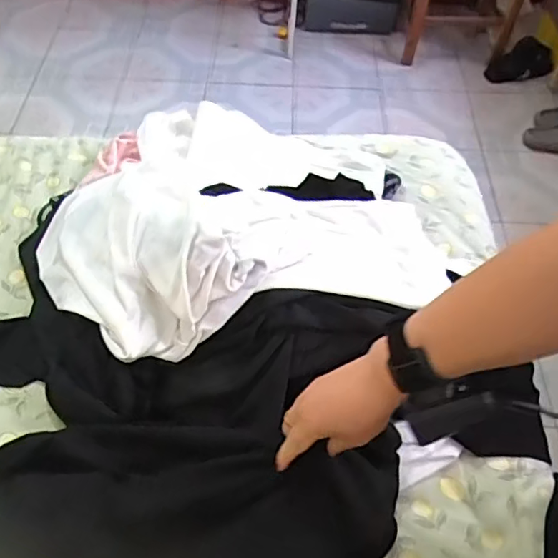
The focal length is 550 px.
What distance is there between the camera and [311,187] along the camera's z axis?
80.3cm

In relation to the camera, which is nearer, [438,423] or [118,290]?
[438,423]

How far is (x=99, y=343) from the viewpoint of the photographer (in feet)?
2.102

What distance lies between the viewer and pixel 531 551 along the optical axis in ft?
1.891

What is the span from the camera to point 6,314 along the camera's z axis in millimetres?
717

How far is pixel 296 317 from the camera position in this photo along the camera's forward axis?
63.0 cm

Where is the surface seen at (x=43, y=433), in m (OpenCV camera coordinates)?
(-0.265, 0.174, 0.610)

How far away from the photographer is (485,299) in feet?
1.325

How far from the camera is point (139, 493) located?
0.562 m

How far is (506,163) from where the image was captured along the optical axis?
169.5cm

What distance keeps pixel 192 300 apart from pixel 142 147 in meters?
0.359

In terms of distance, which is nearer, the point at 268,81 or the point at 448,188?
the point at 448,188

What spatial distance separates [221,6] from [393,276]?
1.703 metres

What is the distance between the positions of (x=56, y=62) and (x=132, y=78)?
0.263m

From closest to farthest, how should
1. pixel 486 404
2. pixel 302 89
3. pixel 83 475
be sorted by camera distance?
pixel 486 404, pixel 83 475, pixel 302 89

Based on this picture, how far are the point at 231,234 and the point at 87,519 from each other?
345 mm

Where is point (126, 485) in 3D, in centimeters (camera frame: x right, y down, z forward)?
(-15.9, 21.5, 56.7)

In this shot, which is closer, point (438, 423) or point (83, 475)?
point (438, 423)

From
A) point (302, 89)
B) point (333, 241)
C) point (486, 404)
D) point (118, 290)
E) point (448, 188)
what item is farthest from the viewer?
point (302, 89)

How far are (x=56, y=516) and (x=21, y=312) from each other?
0.926ft

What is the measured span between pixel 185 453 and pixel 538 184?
4.680ft

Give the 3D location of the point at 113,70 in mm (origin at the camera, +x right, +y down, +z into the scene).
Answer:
(-577, -727, 1909)

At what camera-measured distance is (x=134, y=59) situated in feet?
6.310
